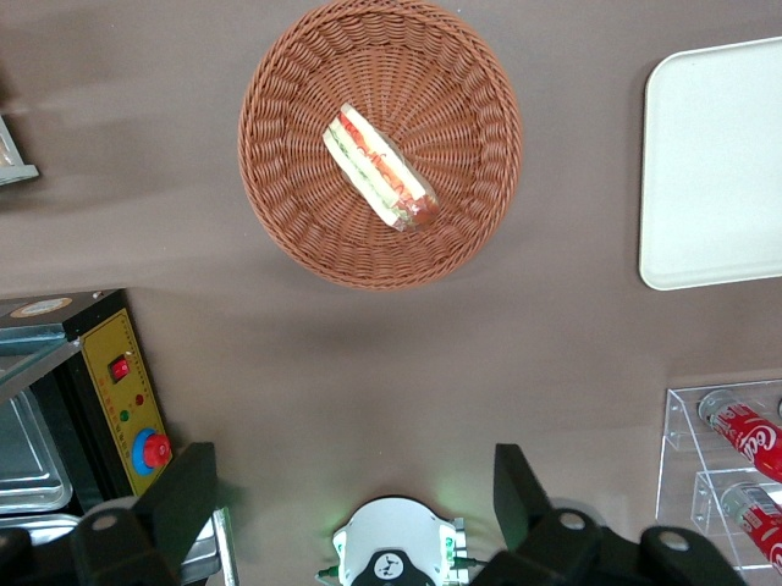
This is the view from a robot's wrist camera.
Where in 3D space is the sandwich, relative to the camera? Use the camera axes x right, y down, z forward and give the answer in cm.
[-1.3, -12.6, 45.2]

